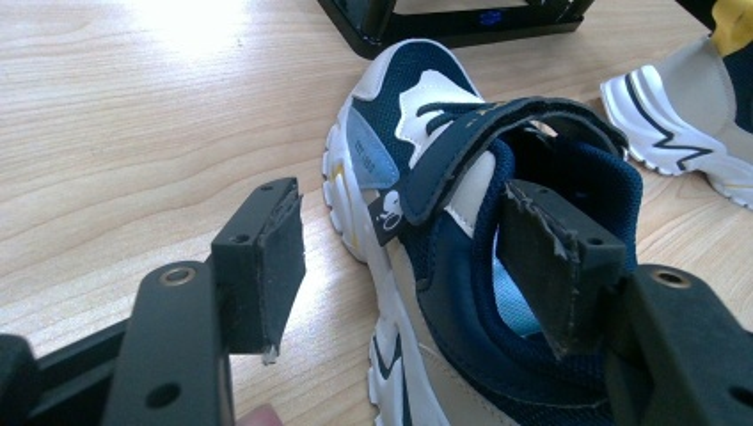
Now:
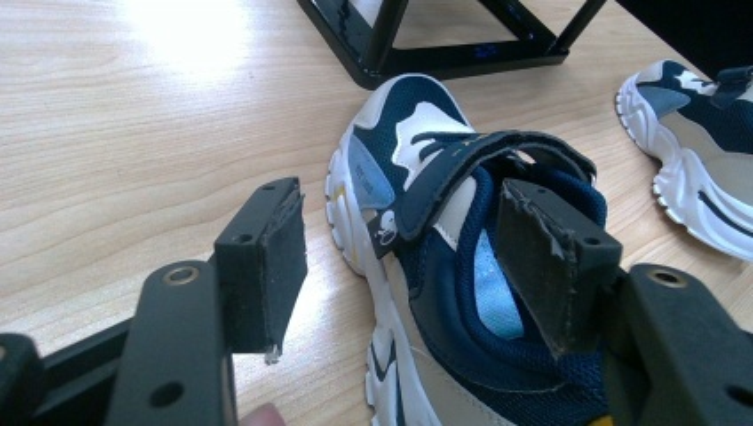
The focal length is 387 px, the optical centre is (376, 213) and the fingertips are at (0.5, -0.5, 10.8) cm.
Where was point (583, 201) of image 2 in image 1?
[615, 178]
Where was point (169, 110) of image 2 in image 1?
[148, 82]
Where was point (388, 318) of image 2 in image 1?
[392, 310]
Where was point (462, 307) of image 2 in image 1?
[480, 304]
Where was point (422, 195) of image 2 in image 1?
[431, 173]
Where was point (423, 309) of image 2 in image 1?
[433, 304]
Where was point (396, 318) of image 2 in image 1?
[402, 311]
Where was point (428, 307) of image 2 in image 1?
[439, 302]
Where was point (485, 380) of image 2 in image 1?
[507, 390]
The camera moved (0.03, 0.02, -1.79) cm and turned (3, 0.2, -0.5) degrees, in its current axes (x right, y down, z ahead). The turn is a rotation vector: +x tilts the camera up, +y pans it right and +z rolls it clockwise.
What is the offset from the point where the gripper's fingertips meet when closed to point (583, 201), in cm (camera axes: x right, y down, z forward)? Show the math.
In image 1: (615, 178)
Lens distortion: small
Corrected for the turn = (615, 178) rotated by (-3, -0.2, 0.5) degrees = (613, 200)
Disparity in x = 613 - 583 = 30 px
Pixels from centre = 613 - 376 = 237 px
Depth = (focal length · move right - pixels from centre · move ahead) / disparity = (387 · 0.03 - 237 · (-1.79)) / 30 = (11.61 - (-424.23)) / 30 = 435.84 / 30 = 14.5 cm
Right of the camera = (x - centre x) · depth / focal length = (583 - 376) · 14.5 / 387 = 7.8 cm
Down from the camera = (y - centre y) · depth / focal length = (201 - 213) · 14.5 / 387 = -0.4 cm
From the fingertips = (right, down, depth) - fingertips = (7.8, -0.4, 14.5) - (0.5, -0.5, 10.8) = (7.3, 0.1, 3.7) cm
Between the fingers? no
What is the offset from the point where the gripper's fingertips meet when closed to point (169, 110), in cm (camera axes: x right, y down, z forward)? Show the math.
In image 1: (148, 82)
Lens distortion: small
Corrected for the turn = (148, 82) rotated by (-3, -0.2, 0.5) degrees = (151, 102)
Disparity in x = 151 - 169 = -18 px
Pixels from centre = 151 - 376 = -225 px
Depth = (focal length · move right - pixels from centre · move ahead) / disparity = (387 · 0.03 - (-225) · (-1.79)) / (-18) = (11.61 - 402.75) / (-18) = -391.14 / (-18) = 21.7 cm
Right of the camera = (x - centre x) · depth / focal length = (169 - 376) · 21.7 / 387 = -11.6 cm
Down from the camera = (y - centre y) · depth / focal length = (110 - 213) · 21.7 / 387 = -5.8 cm
From the fingertips = (right, down, depth) - fingertips = (-11.6, -5.8, 21.7) - (0.5, -0.5, 10.8) = (-12.1, -5.3, 10.9) cm
Between the fingers? no
